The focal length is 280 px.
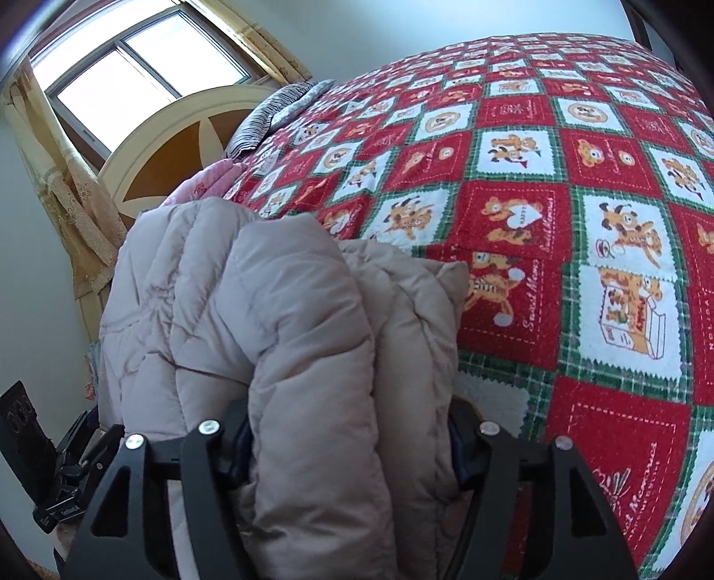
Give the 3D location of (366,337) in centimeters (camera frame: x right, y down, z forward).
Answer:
(0.5, 1.0, 8.5)

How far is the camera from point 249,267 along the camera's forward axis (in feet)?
0.316

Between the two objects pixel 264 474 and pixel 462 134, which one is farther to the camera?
pixel 462 134

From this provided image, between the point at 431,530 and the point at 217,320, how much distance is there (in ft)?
0.397

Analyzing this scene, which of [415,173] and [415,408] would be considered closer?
[415,408]

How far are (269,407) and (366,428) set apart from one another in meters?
0.029

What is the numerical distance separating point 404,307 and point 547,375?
84mm

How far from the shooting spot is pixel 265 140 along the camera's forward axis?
3.156 feet

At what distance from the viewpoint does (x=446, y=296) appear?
4.08 inches

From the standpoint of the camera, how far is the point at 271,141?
36.94 inches

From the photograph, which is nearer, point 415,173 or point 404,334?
point 404,334

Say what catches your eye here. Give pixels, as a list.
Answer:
- bedspread (580, 223)

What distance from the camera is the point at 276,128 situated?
39.59 inches

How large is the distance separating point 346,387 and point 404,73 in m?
0.870

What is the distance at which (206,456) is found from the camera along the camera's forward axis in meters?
0.060

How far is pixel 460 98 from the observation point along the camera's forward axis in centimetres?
29.5

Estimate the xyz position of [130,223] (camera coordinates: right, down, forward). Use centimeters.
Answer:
(-98.8, -36.9, 90.8)

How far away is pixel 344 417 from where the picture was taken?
7.0 centimetres
